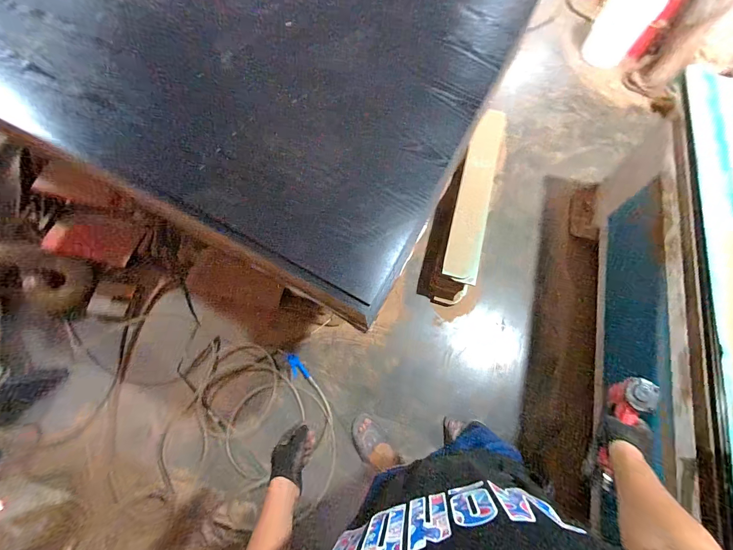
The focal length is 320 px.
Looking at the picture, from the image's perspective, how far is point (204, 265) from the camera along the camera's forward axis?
5.322ft

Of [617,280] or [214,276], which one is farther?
[214,276]

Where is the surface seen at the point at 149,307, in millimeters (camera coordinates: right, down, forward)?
(-1119, 167, 1668)

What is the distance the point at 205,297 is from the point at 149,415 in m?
0.59

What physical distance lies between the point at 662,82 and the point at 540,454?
7.604 ft

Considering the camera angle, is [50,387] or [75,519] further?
[50,387]

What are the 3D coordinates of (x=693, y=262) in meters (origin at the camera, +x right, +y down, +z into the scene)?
(0.976, -0.039, 0.968)

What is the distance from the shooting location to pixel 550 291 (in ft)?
5.46

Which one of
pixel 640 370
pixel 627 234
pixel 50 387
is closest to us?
pixel 640 370

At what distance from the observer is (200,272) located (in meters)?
1.62

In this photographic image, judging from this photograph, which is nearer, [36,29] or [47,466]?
[36,29]

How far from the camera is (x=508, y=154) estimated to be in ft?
6.50

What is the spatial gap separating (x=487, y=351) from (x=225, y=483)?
1318 mm

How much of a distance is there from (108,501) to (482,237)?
6.251 feet

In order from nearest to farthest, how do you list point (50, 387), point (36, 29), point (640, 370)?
point (36, 29)
point (640, 370)
point (50, 387)

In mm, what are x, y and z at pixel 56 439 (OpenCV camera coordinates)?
(-1426, 757, 1492)

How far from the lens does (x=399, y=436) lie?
4.618 feet

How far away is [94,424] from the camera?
1521mm

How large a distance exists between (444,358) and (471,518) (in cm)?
137.0

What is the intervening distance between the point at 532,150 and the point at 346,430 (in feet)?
6.31

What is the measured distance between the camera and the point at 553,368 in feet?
4.96

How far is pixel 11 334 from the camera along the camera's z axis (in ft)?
4.95

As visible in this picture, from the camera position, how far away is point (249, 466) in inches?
55.47
